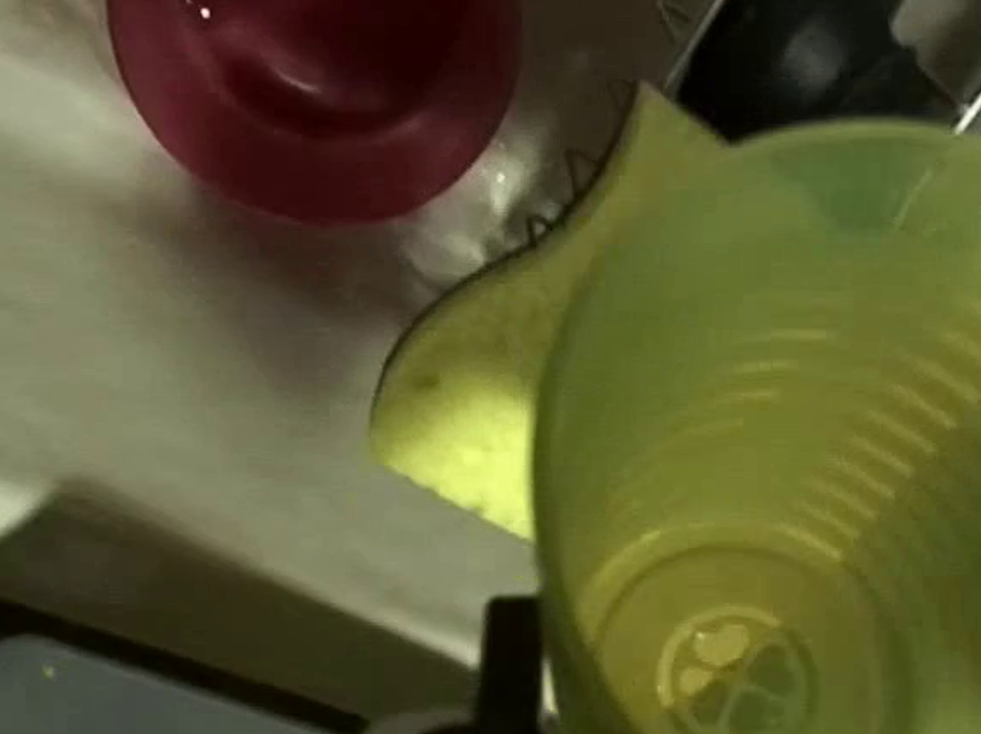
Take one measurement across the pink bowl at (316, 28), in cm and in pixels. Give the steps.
True size ≈ 12.0 cm
Edges: (121, 68), (516, 68)
Size in pixels = 516 − 121 = 395 px
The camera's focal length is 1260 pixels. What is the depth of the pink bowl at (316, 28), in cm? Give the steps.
Distance = focal length × true size ÷ size in pixels = 1260 × 12.0 ÷ 395 = 38.3 cm
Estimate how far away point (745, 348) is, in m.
0.167
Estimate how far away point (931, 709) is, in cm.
17.8
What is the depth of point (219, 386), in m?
0.390
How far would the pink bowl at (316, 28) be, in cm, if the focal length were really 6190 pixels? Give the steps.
Distance = focal length × true size ÷ size in pixels = 6190 × 12.0 ÷ 395 = 188.1 cm
